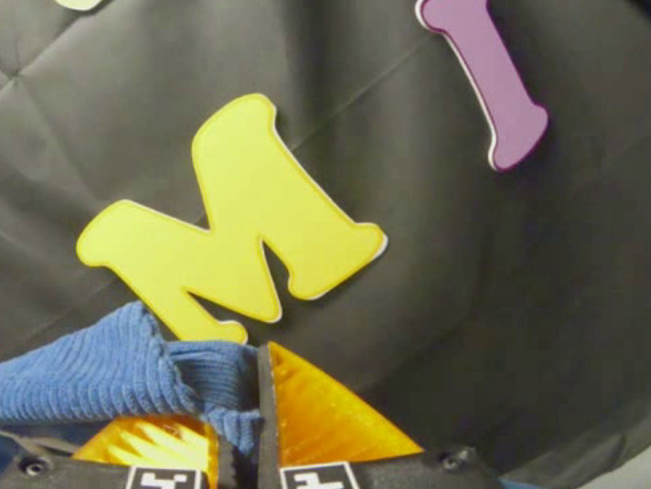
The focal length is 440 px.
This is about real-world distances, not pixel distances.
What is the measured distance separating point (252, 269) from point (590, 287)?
0.587 m

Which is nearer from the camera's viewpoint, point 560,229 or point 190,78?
point 190,78

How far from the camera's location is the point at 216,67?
49.2cm

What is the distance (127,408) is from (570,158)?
0.678 meters

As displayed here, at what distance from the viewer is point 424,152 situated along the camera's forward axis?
53.5 centimetres

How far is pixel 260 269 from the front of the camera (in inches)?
21.25

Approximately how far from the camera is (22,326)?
54.9 cm

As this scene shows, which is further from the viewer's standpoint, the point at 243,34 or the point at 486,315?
the point at 486,315

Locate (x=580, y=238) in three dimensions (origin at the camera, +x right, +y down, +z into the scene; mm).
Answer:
(429, 8, 624)

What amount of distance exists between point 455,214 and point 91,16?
1.987 feet

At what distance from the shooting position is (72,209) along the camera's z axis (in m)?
0.513

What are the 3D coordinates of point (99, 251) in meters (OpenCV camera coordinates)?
(-0.302, 0.020, 0.521)

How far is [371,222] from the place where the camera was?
1.790ft

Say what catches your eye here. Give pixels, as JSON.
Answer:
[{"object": "blue garment", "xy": [79, 382]}]

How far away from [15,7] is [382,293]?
747 mm

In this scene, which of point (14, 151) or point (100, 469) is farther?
point (14, 151)

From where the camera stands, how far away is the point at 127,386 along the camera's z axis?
101 millimetres

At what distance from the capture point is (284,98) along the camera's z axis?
19.89 inches
